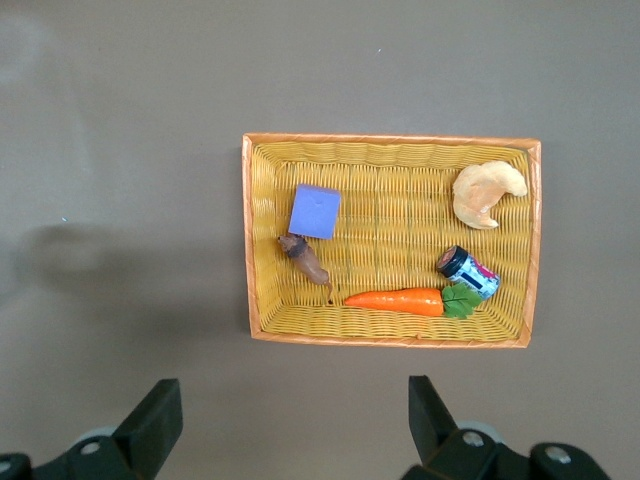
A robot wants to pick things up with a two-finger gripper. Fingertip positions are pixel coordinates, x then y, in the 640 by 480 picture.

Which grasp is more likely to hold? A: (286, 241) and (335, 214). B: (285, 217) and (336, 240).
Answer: B

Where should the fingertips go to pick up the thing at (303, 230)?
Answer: [[274, 230], [338, 238]]

